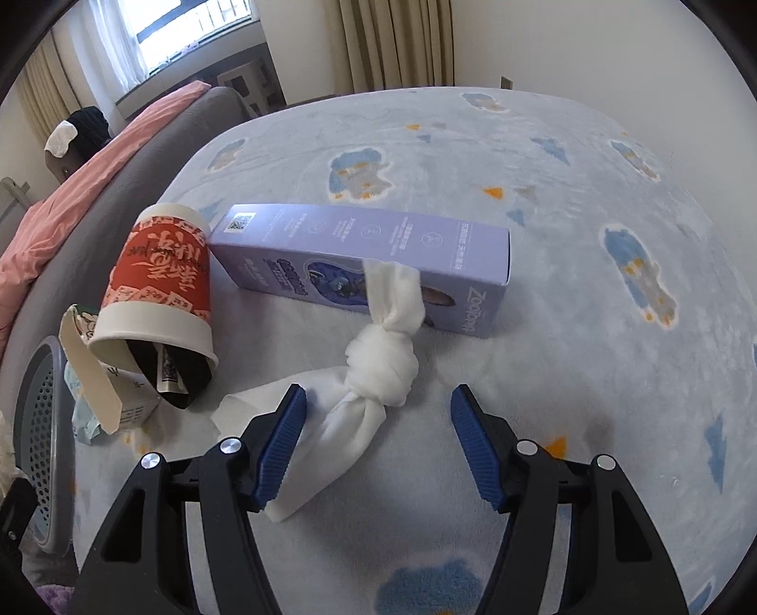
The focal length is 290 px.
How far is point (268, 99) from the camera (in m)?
1.489
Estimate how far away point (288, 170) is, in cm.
23.7
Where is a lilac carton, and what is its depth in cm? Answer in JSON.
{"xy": [306, 252], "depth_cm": 11.7}
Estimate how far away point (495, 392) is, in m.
0.120
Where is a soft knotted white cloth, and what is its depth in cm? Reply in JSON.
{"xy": [348, 398], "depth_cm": 11.6}
